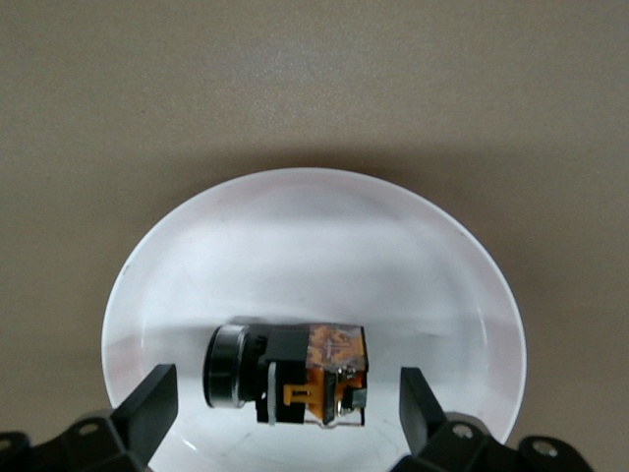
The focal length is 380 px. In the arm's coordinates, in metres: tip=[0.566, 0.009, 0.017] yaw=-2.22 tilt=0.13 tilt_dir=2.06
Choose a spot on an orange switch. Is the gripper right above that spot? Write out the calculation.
Orange switch: at (291, 379)
Going straight down, the gripper lands at: (291, 376)
Gap right in the picture ≈ 0.002 m
Gap up in the picture ≈ 0.008 m
Picture right, in the arm's axes = (cos(yaw), sin(yaw)) = (cos(-2.22), sin(-2.22)) = (-0.605, -0.797)
Picture up, in the arm's axes = (-sin(yaw), cos(yaw)) = (0.797, -0.605)
Move = gap right * picture right + gap up * picture up = 0.002 * (-0.605, -0.797) + 0.008 * (0.797, -0.605) = (0.005, -0.006) m
Target = tip + move = (0.566, 0.009) + (0.005, -0.006) = (0.571, 0.003) m
Length of the move = sqrt(0.005^2 + (-0.006)^2) = 0.008 m
Lined up (within 0.02 m)? 0.008 < 0.02, so yes
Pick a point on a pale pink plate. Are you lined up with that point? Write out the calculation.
Pale pink plate: at (314, 236)
Going straight down, the gripper lands at: (291, 376)
Gap right in the picture ≈ 0.010 m
Gap up in the picture ≈ 0.058 m
Picture right, in the arm's axes = (cos(yaw), sin(yaw)) = (cos(-2.22), sin(-2.22)) = (-0.605, -0.797)
Picture up, in the arm's axes = (-sin(yaw), cos(yaw)) = (0.797, -0.605)
Move = gap right * picture right + gap up * picture up = 0.010 * (-0.605, -0.797) + 0.058 * (0.797, -0.605) = (0.040, -0.043) m
Target = tip + move = (0.566, 0.009) + (0.040, -0.043) = (0.606, -0.034) m
Length of the move = sqrt(0.040^2 + (-0.043)^2) = 0.059 m
Lined up (within 0.02 m)? 0.059 >= 0.02, so no
